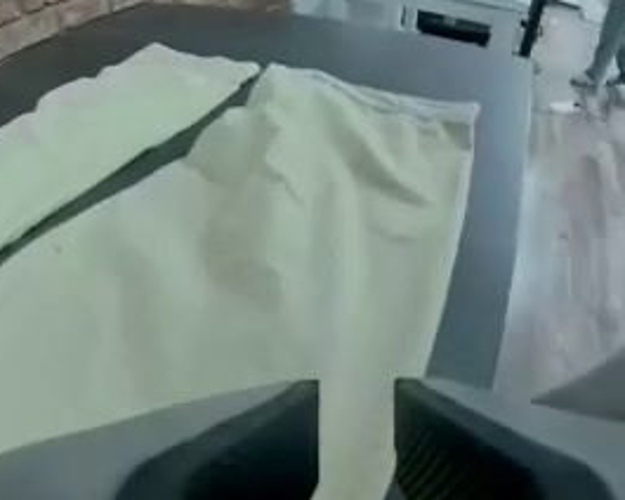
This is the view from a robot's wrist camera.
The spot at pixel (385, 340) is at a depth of 16 cm.
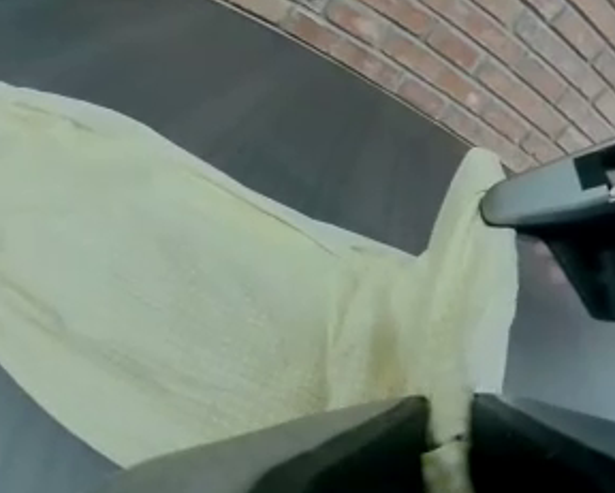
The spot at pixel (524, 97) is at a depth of 51 cm.
